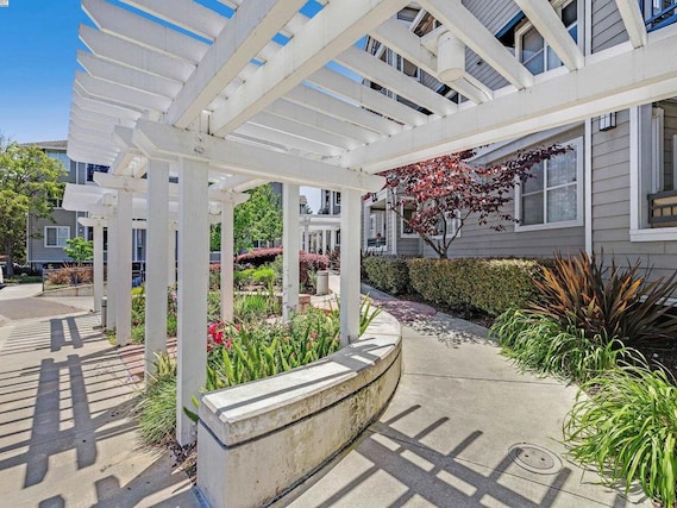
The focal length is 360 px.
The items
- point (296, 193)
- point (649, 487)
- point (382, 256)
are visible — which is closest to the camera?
point (649, 487)

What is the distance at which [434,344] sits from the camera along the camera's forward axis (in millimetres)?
5615

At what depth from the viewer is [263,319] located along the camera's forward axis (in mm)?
6388

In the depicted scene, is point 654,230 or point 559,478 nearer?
point 559,478

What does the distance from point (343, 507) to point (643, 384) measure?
2.62 metres

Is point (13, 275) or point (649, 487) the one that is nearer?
point (649, 487)

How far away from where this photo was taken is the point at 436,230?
10.3 metres

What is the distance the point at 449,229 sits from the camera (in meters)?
11.3

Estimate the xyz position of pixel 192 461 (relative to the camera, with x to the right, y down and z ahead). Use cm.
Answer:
(-121, 172, 300)

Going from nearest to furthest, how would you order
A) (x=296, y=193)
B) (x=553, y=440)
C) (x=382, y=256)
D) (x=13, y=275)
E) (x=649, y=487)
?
(x=649, y=487) < (x=553, y=440) < (x=296, y=193) < (x=382, y=256) < (x=13, y=275)

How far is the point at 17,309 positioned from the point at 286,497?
516 inches

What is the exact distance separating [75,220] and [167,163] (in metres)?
25.2

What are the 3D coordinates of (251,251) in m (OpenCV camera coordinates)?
(-4.61, -0.12, 19.20)

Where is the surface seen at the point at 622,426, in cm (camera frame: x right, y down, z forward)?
(207, 125, 251)

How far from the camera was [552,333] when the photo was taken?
4644mm

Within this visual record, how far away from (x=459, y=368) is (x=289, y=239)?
2979mm

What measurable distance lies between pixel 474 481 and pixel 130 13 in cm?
406

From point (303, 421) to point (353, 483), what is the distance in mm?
560

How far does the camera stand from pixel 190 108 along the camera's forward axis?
2.75 m

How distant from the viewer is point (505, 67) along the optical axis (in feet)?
8.57

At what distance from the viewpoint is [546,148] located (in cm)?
745

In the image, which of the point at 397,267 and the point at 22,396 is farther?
the point at 397,267

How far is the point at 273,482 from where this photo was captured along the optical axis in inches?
95.3
